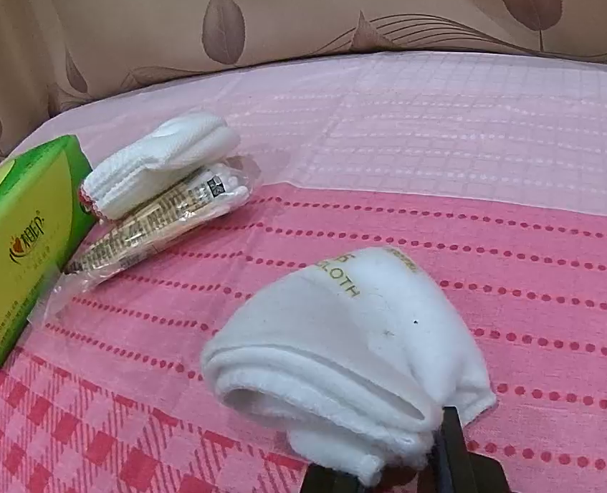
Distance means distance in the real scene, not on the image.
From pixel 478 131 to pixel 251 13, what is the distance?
26.5 centimetres

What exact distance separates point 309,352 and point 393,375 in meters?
0.020

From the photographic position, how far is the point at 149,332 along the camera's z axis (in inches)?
7.31

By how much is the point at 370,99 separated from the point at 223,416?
0.233 meters

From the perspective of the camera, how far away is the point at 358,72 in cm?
34.6

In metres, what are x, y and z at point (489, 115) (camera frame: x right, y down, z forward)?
(0.109, -0.084, 0.249)

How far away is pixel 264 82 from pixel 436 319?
324mm

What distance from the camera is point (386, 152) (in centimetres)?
24.0

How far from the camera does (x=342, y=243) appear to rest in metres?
0.192

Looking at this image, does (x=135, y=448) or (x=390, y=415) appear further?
(x=135, y=448)

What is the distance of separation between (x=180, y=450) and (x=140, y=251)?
0.107 m

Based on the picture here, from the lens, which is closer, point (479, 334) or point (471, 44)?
point (479, 334)

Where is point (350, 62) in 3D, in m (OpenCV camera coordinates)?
(0.034, -0.162, 0.367)

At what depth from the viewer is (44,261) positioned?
0.234 m

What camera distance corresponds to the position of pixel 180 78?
1.570 ft

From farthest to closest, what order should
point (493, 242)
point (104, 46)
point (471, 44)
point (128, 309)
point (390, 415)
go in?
point (104, 46), point (471, 44), point (128, 309), point (493, 242), point (390, 415)

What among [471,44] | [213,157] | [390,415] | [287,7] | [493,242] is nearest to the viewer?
[390,415]

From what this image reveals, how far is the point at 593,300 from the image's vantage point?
135mm

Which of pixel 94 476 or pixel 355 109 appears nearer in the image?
pixel 94 476

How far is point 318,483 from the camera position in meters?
0.087

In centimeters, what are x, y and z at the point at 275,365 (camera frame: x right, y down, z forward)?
(-0.7, 2.7, 10.1)

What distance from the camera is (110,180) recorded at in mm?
224

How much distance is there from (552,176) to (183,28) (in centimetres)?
39.5
